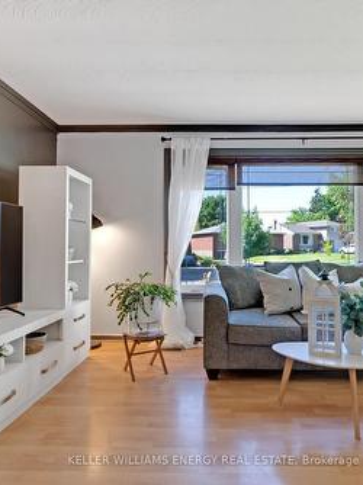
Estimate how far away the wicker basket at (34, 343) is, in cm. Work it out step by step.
Opposite edges: (35, 331), (35, 353)
Actual size ≈ 15.5 cm
Apparent size = 353 - 331 = 22 px
Focal length ≈ 400 px
Depth = focal length · actual size / apparent size = 400 · 15.5 / 22 = 281.8 cm
